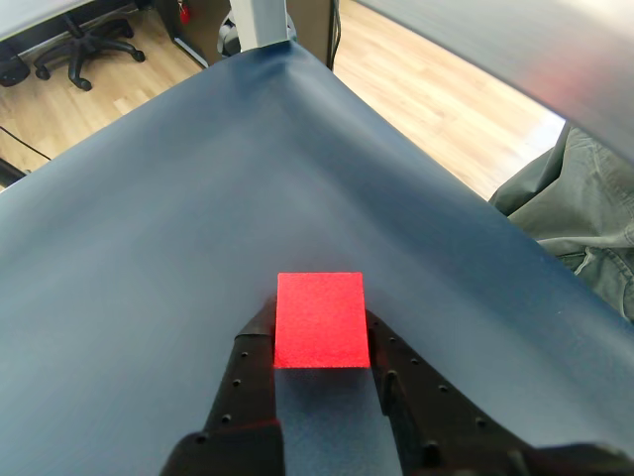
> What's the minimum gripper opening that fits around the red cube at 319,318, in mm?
42 millimetres
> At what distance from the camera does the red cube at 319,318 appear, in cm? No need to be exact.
11 centimetres
